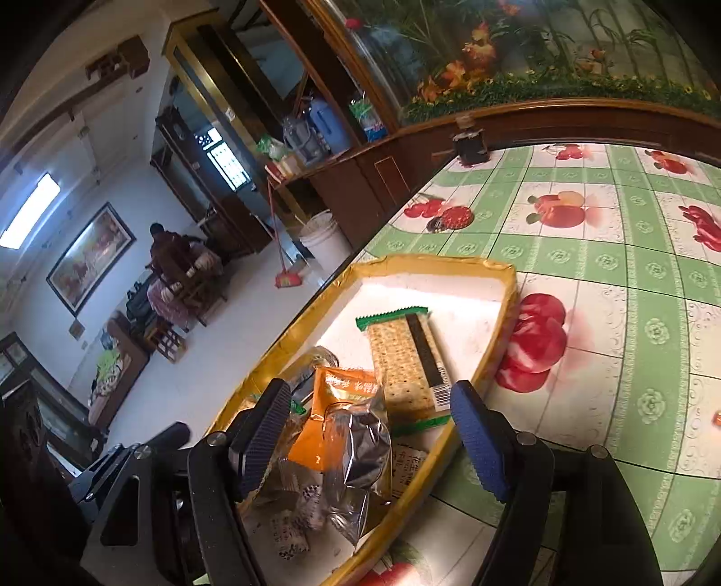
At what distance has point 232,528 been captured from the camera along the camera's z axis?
43 millimetres

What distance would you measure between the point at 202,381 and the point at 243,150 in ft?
6.211

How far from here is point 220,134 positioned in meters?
1.698

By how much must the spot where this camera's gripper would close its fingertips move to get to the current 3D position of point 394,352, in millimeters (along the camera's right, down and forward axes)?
(17, -8, 60)

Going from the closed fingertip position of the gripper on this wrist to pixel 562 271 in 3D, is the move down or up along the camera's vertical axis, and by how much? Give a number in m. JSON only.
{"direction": "up", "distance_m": 0.070}

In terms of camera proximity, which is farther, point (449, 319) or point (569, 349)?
point (449, 319)

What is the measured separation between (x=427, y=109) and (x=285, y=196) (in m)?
1.302

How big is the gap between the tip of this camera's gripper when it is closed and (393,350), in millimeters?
64

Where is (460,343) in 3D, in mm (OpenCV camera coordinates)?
(70, 25, 203)

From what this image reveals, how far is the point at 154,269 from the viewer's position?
2.288 metres

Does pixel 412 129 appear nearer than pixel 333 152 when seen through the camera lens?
Yes

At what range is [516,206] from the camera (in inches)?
11.29

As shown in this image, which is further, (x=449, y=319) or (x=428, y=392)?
(x=449, y=319)

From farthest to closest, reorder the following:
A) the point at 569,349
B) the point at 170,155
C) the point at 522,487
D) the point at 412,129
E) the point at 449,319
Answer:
1. the point at 170,155
2. the point at 412,129
3. the point at 449,319
4. the point at 569,349
5. the point at 522,487

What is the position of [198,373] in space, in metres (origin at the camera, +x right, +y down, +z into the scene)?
(-1.510, 0.558, 2.092)

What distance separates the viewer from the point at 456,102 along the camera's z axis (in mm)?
902

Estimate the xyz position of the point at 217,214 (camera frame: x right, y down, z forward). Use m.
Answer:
(-2.067, -1.327, 3.262)

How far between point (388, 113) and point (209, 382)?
2186mm

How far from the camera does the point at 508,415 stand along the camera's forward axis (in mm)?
149

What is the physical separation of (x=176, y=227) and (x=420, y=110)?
173.78 inches

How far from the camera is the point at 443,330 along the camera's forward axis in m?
0.220

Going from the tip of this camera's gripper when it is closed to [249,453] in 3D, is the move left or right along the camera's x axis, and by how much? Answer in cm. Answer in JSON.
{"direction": "left", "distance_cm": 3.7}

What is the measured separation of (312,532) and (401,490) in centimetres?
7.6

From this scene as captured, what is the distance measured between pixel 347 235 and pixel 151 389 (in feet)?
9.555

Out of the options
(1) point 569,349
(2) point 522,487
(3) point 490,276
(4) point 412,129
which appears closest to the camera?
(2) point 522,487

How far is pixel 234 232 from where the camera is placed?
339.8cm

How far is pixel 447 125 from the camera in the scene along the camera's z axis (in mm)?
977
